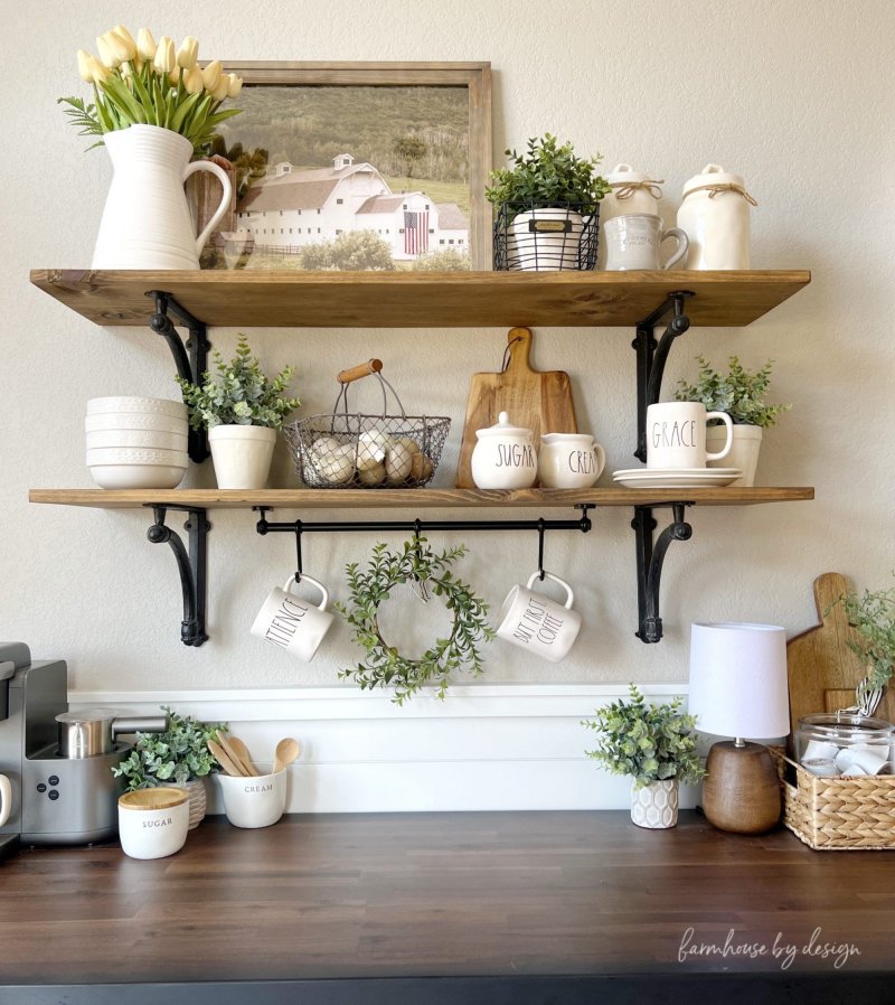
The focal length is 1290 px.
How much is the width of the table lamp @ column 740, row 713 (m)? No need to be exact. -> 0.14
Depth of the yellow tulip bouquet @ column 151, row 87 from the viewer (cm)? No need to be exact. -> 194
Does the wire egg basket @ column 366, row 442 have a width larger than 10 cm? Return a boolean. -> true
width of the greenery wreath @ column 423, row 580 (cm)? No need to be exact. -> 24
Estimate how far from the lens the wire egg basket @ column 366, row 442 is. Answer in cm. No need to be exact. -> 192
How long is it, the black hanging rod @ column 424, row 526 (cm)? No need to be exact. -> 54
